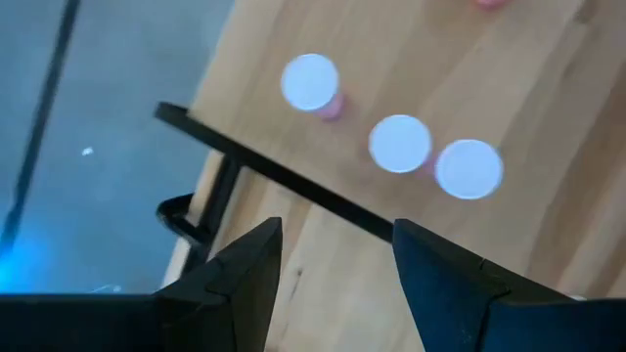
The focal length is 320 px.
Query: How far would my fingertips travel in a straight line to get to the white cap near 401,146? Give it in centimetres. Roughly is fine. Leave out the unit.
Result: 6
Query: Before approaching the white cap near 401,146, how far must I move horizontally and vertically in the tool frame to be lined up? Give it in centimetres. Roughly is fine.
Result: right: 3, up: 2
